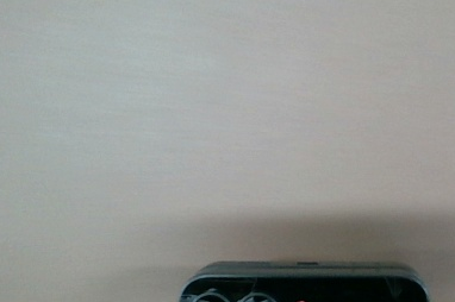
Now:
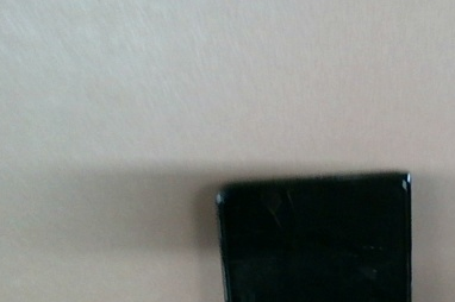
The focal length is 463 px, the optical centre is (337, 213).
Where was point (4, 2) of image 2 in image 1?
[60, 117]
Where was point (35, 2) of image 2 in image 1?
[82, 113]
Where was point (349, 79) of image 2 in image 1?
[340, 145]
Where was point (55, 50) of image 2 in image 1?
[98, 148]
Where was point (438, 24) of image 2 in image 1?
[418, 89]
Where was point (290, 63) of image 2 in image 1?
[287, 138]
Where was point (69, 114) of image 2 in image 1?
[111, 197]
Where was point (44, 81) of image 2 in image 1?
[91, 173]
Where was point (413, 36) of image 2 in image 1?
[396, 102]
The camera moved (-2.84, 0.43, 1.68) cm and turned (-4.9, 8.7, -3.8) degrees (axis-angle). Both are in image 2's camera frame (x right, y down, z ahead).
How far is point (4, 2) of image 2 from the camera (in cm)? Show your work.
Same point in image 1: (60, 117)
Lens distortion: small
With the camera's turn undone = (60, 117) rotated by (4.9, -8.7, 3.8) degrees = (-45, 38)
Parallax in x = -45 - 4 = -49 px
Pixels from centre = -45 - 337 = -382 px
Depth = (focal length * move right - pixels from centre * move ahead) / parallax = (463 * (-2.84) - (-382) * 1.68) / (-49) = (-1314.92 - (-641.76)) / (-49) = -673.16 / (-49) = 13.7 cm
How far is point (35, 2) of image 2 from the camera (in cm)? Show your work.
Same point in image 1: (82, 113)
Lens distortion: small
With the camera's turn undone = (82, 113) rotated by (4.9, -8.7, 3.8) degrees = (-17, 36)
Parallax in x = -17 - 35 = -52 px
Pixels from centre = -17 - 337 = -354 px
Depth = (focal length * move right - pixels from centre * move ahead) / parallax = (463 * (-2.84) - (-354) * 1.68) / (-52) = (-1314.92 - (-594.72)) / (-52) = -720.2 / (-52) = 13.9 cm
